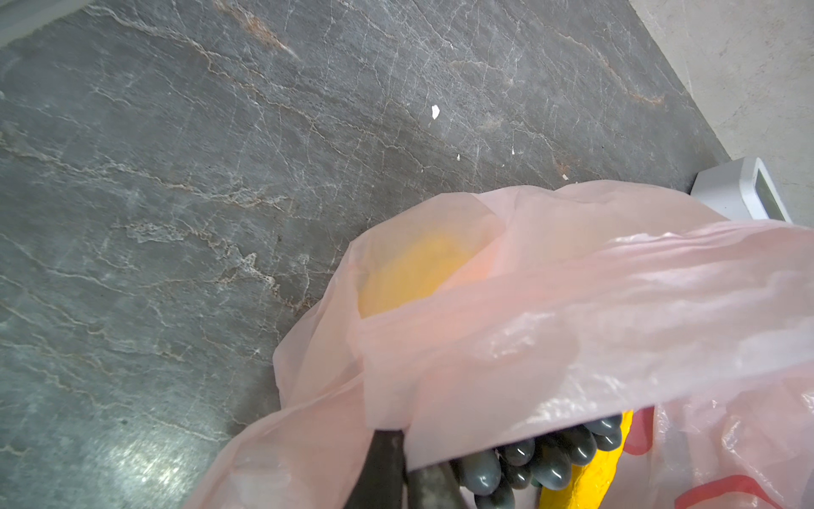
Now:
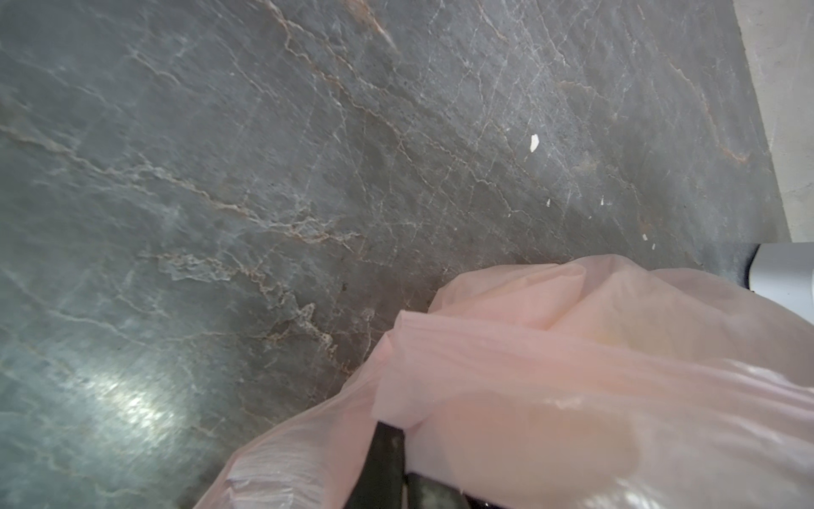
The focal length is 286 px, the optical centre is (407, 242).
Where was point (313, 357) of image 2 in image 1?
[260, 295]
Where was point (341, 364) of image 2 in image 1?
[285, 299]
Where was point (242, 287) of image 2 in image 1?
[194, 244]
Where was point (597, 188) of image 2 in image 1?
[505, 141]
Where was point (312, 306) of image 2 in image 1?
[253, 255]
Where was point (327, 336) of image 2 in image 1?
[270, 278]
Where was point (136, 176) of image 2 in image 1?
[105, 171]
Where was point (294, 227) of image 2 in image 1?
[231, 196]
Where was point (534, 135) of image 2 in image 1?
[434, 106]
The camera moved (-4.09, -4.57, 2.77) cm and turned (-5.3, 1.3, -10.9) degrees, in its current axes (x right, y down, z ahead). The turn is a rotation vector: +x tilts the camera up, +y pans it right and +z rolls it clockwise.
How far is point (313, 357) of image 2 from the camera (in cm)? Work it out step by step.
In image 1: (260, 295)
Lens distortion: small
With the camera's turn undone = (260, 295) rotated by (5.3, -1.3, 10.9) degrees = (248, 239)
Shift in y = 239 - 357 = -118 px
Pixels from centre = 239 - 242 = -3 px
Depth = (focal length × move down - pixels from centre × move ahead) / shift = (286 × (-4.57) - (-3) × 2.77) / (-118) = (-1307.02 - (-8.31)) / (-118) = -1298.71 / (-118) = 11.0 cm
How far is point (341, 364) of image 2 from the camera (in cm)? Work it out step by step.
In image 1: (285, 299)
Lens distortion: small
With the camera's turn undone = (285, 299) rotated by (5.3, -1.3, 10.9) degrees = (272, 248)
Shift in y = 248 - 364 = -116 px
Pixels from centre = 248 - 242 = 6 px
Depth = (focal length × move down - pixels from centre × move ahead) / shift = (286 × (-4.57) - 6 × 2.77) / (-116) = (-1307.02 - 16.62) / (-116) = -1323.64 / (-116) = 11.4 cm
